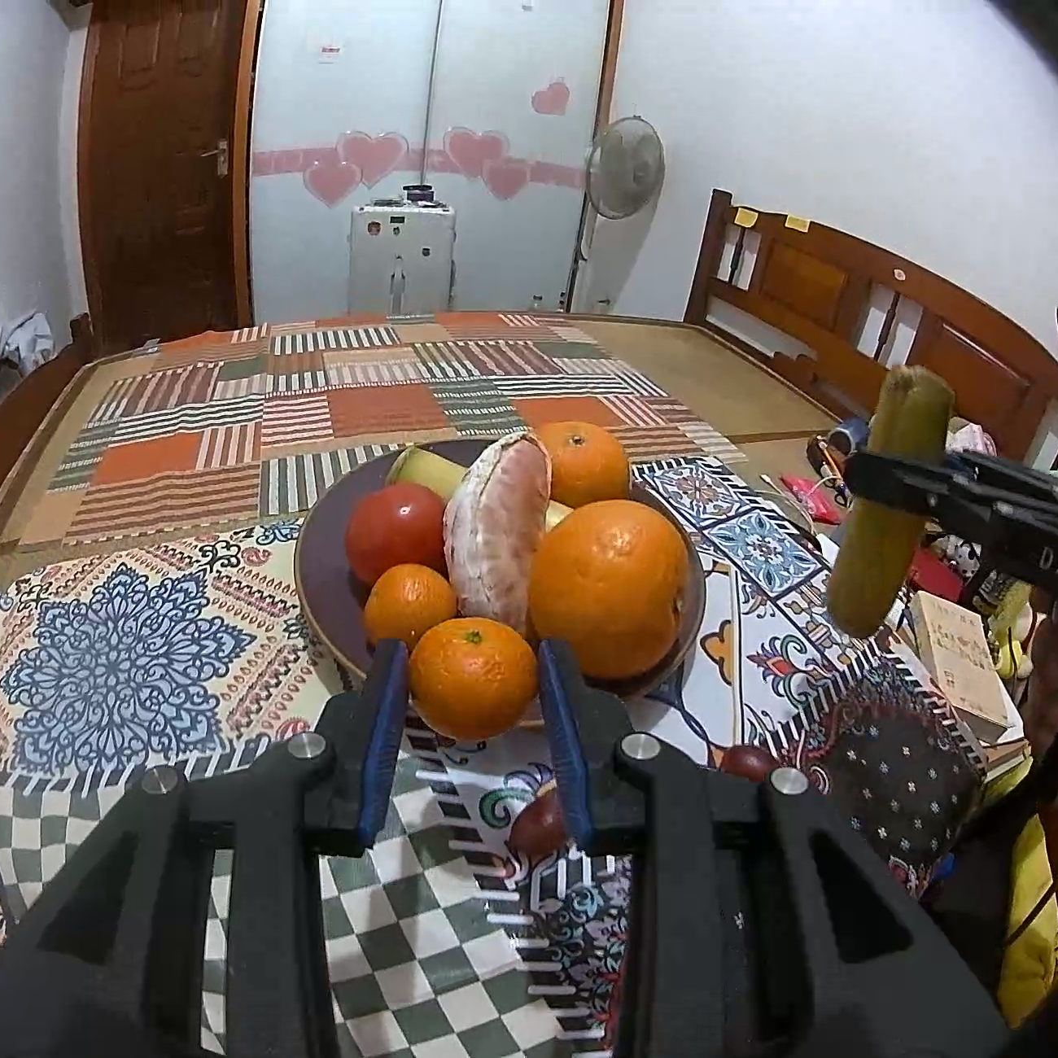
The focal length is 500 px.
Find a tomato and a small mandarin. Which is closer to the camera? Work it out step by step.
Tomato: pixel (396, 531), depth: about 20.1 cm
Small mandarin: pixel (474, 678), depth: about 11.4 cm
Depths: 11.4 < 20.1
Answer: small mandarin
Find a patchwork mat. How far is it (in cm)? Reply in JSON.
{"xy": [345, 408], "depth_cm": 77.9}
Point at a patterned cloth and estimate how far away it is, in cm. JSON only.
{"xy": [109, 652], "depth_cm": 18.7}
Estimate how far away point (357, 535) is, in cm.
20.3
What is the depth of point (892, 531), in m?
0.14
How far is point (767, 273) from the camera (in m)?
1.21
